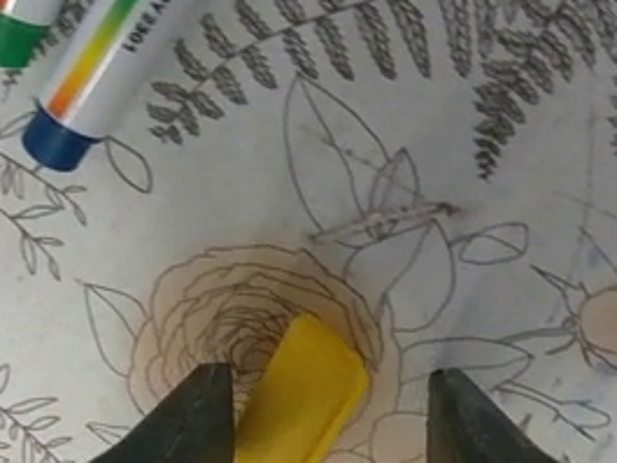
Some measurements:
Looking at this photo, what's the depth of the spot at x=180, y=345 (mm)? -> 155 mm
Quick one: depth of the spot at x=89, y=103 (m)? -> 0.133 m
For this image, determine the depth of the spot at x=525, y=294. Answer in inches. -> 5.7 in
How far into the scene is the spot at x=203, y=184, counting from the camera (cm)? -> 14.5 cm
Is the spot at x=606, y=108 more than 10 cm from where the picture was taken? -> Yep
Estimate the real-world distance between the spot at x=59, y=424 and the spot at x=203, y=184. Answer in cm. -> 4.9 cm
